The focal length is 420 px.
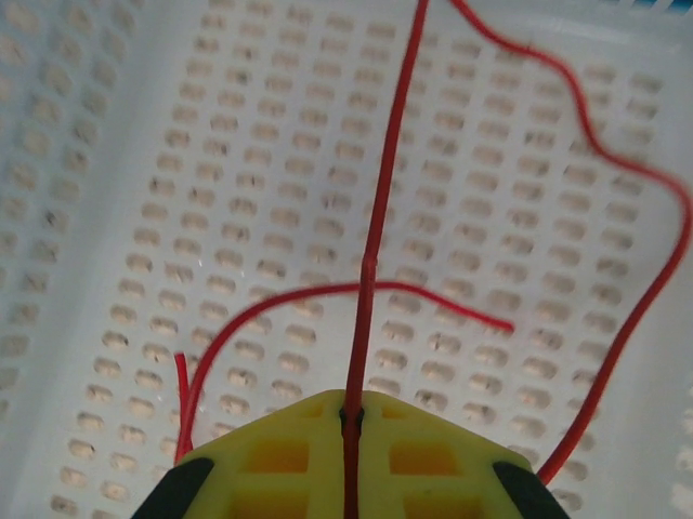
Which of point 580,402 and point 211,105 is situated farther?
point 211,105

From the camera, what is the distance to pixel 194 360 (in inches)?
5.71

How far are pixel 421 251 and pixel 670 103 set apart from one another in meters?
0.10

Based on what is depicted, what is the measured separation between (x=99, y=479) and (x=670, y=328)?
193 millimetres

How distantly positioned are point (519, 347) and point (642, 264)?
0.159 feet

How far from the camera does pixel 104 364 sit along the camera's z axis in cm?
14.7

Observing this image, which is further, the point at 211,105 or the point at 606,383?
the point at 211,105

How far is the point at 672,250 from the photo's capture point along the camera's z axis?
0.440 feet

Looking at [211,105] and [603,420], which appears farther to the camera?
[211,105]

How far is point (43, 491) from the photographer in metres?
0.14

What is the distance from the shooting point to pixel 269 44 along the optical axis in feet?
0.51

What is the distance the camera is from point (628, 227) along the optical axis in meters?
0.14

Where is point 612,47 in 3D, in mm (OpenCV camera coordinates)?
(92, -73, 144)

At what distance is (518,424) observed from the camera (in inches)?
5.28

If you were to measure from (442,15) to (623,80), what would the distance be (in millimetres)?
66

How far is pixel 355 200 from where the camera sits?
0.482 feet

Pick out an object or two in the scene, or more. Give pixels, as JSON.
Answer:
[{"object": "red cable", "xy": [374, 249]}]

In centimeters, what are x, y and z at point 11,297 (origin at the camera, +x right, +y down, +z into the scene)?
(-10.4, 1.2, 13.0)
